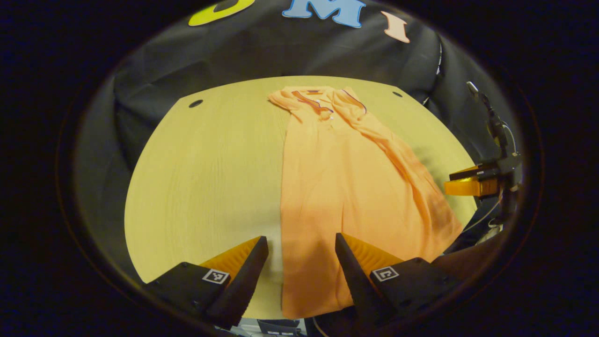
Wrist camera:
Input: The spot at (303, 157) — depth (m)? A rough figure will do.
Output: Approx. 0.25 metres.
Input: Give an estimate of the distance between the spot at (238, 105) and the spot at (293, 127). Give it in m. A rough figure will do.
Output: Approx. 0.22 metres.
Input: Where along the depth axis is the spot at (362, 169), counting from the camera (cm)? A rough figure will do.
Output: Approx. 24 centimetres.
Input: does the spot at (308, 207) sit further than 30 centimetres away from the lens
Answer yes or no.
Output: No.
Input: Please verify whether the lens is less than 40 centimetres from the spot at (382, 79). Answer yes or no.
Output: No.
